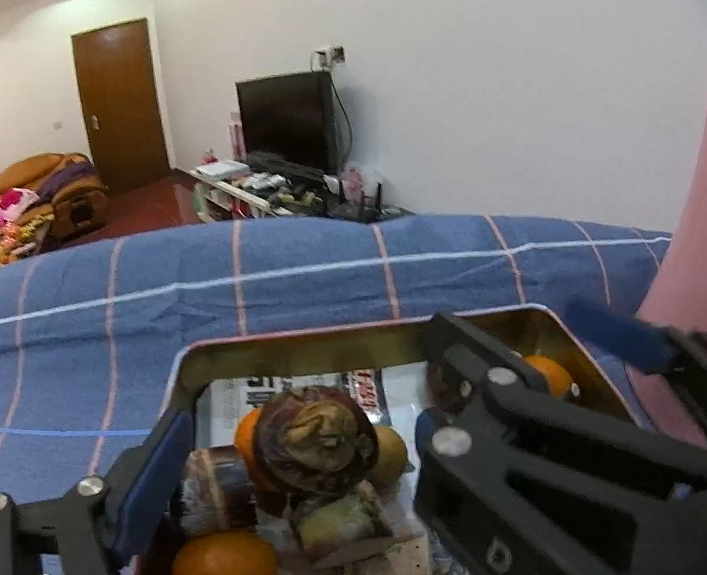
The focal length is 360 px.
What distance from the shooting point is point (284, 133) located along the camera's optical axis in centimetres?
156.1

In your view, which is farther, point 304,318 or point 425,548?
point 304,318

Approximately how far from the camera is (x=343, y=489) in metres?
0.10

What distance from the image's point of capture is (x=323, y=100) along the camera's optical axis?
4.214 ft

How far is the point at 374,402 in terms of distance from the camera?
182 millimetres

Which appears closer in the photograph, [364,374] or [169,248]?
[364,374]

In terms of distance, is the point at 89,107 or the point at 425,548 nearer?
the point at 425,548

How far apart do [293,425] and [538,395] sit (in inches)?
2.71

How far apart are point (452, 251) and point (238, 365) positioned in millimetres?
147

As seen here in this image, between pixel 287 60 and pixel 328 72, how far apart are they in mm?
519

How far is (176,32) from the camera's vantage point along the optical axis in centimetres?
247.3

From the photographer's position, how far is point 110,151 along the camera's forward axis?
10.341 feet

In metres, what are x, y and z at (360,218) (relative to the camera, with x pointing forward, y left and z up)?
(1.178, -0.026, 0.229)

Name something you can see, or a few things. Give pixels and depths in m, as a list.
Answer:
- metal tin (295, 350): 0.172 m
- blue checked cloth (77, 329): 0.186 m
- dark wrinkled fruit (318, 441): 0.098 m

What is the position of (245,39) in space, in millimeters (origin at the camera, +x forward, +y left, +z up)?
(1756, 588, 1545)

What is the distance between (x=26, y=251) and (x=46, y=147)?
2.53m

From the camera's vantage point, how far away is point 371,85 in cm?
126.7

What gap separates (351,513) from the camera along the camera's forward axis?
0.10 metres
